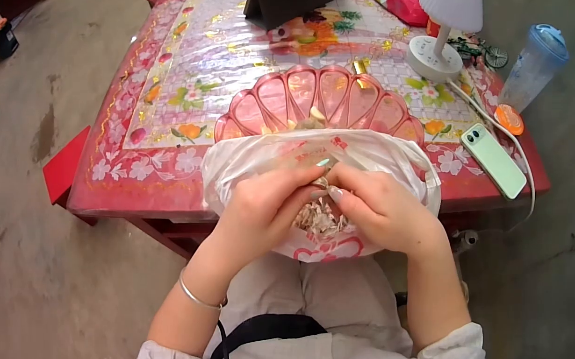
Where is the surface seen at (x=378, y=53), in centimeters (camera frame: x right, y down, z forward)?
(20.2, -27.8, 57.1)

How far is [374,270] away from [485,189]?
245 mm

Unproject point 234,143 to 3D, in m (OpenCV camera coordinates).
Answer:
(-0.062, -0.043, 0.334)

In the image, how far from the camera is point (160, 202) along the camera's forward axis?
43.9 cm

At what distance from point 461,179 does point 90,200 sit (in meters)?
0.662

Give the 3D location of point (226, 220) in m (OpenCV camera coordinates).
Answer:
(-0.055, 0.037, 0.254)

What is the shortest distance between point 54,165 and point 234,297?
889 millimetres

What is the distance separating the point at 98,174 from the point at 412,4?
2.671 ft

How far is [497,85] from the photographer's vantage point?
20.67 inches

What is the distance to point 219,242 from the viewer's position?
25.7cm

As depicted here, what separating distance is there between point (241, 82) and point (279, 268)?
1.189 ft

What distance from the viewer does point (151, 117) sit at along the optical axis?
514 millimetres

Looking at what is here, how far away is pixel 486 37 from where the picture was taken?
55.4cm

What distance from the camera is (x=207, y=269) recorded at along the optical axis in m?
0.263

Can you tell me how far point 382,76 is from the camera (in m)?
0.535

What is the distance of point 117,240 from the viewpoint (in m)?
0.977

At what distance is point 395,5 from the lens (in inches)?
24.43

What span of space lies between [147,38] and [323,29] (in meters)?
0.469
